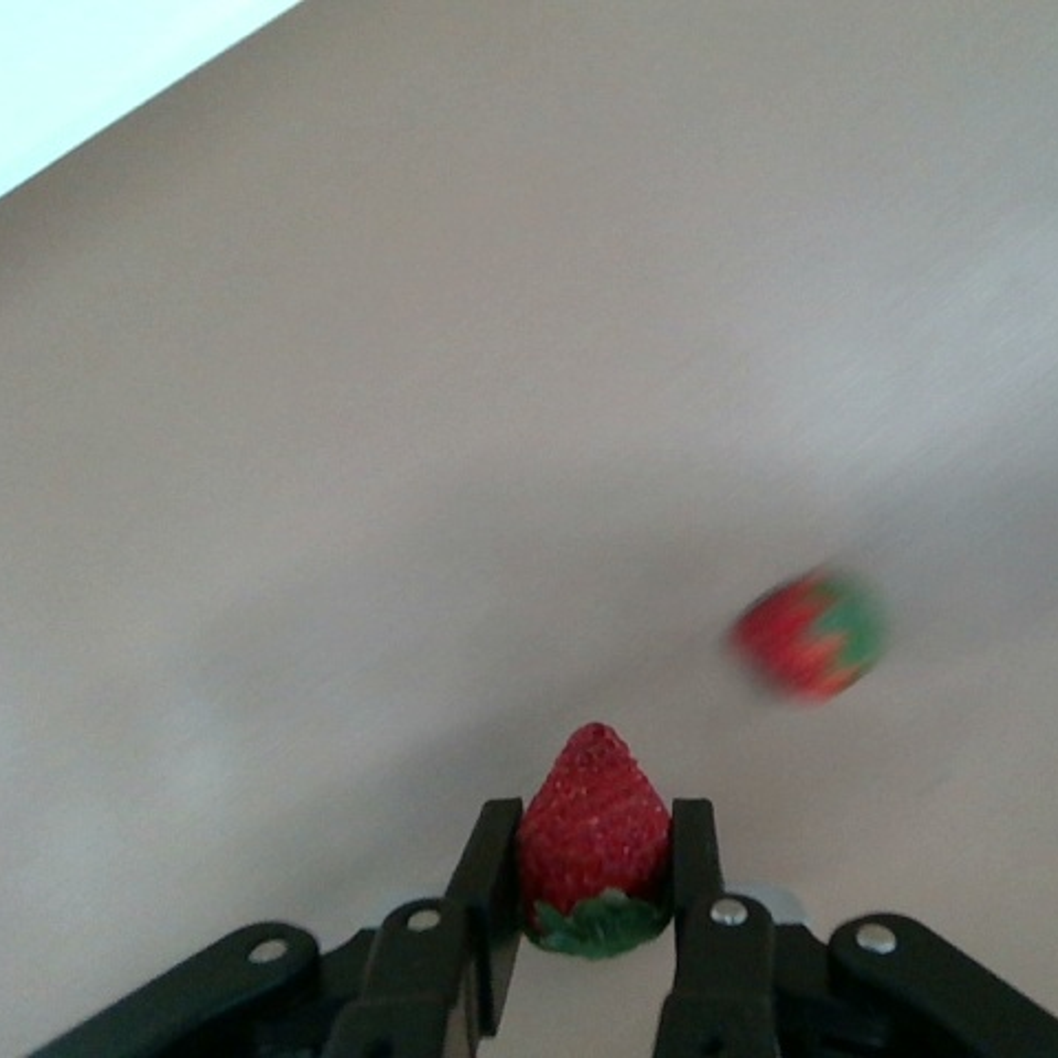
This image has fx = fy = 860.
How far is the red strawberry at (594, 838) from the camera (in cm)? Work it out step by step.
Actual size ≈ 4.2 cm
Endpoints: (594, 724), (594, 957)
Size in pixels = 957 - 724 = 233 px
Depth = focal length · actual size / size in pixels = 860 · 4.2 / 233 = 15.5 cm
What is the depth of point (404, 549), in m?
0.248
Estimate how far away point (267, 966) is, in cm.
10.5
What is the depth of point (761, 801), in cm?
24.2
